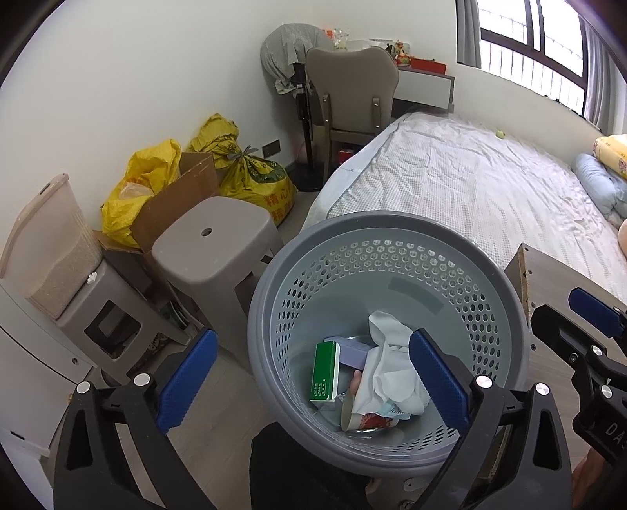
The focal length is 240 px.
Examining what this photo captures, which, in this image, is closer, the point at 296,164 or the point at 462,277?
the point at 462,277

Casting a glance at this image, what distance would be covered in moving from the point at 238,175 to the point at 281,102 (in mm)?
649

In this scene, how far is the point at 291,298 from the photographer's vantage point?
255 millimetres

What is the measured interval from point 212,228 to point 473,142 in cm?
107.4

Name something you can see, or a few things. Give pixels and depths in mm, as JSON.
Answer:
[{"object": "grey perforated trash basket", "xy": [392, 232], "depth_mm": 278}, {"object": "green box", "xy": [325, 371], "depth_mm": 277}, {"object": "paper cup", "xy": [366, 422], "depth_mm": 287}, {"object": "grey stool", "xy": [213, 243], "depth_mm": 533}, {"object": "bed", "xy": [470, 188], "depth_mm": 525}, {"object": "purple box", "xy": [354, 353], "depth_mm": 353}]

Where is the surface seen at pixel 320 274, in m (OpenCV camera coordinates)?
(0.008, 0.014, 0.288)

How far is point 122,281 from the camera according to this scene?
56.5cm

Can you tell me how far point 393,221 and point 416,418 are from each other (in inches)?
10.97

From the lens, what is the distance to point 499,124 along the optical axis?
3.437 feet

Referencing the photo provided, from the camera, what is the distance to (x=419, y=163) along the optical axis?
0.61 meters

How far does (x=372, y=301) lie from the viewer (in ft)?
1.18

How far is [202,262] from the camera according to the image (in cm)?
49.5

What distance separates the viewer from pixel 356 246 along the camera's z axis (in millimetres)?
289

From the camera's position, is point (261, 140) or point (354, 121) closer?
point (354, 121)

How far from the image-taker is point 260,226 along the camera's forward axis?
0.56m

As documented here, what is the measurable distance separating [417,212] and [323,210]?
19.9 cm

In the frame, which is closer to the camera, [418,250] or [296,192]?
[418,250]

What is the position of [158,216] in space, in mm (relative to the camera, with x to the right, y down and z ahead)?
(-480, -143, 622)
